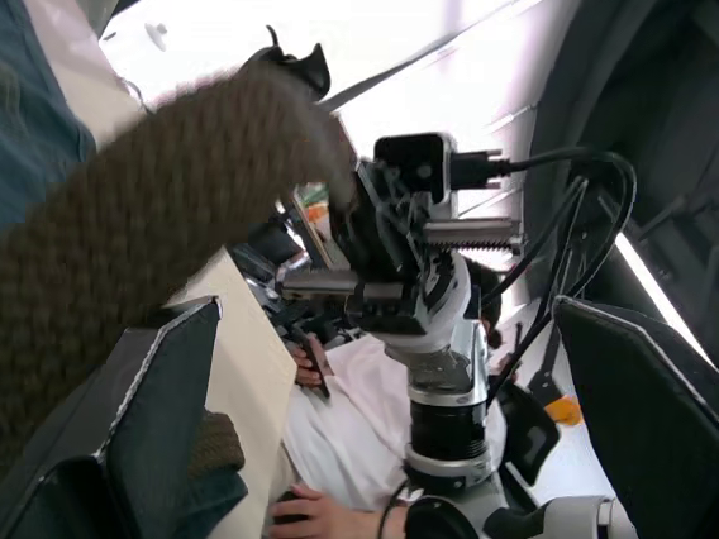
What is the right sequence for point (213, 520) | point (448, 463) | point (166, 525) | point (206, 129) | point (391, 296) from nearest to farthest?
1. point (166, 525)
2. point (206, 129)
3. point (391, 296)
4. point (213, 520)
5. point (448, 463)

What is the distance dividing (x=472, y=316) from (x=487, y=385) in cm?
9.7

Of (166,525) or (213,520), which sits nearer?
(166,525)

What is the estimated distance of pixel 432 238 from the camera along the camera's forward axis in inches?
9.40

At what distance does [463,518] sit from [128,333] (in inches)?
12.88

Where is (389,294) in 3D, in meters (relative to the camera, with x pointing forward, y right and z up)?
(0.234, 0.014, -0.012)

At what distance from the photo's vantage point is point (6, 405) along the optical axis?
0.274 ft

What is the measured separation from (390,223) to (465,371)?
6.49 inches

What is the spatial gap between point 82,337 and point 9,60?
14.47 inches

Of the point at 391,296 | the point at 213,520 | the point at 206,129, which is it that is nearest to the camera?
the point at 206,129

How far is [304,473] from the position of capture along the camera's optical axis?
950 millimetres

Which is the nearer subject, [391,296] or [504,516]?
[391,296]

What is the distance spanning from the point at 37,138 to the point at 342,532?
2.406 feet

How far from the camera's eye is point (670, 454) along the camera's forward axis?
0.223 ft

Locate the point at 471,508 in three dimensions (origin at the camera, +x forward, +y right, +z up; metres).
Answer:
(0.346, 0.079, -0.169)

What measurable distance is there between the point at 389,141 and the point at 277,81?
182 millimetres

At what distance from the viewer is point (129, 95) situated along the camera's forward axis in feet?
2.017

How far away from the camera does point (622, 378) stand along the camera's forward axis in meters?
0.079

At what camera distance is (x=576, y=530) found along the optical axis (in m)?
0.305

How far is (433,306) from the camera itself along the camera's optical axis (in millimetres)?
253

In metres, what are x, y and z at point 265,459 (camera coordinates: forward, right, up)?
(0.384, -0.074, -0.149)

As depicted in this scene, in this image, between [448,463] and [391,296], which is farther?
[448,463]

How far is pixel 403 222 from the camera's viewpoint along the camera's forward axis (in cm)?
21.8
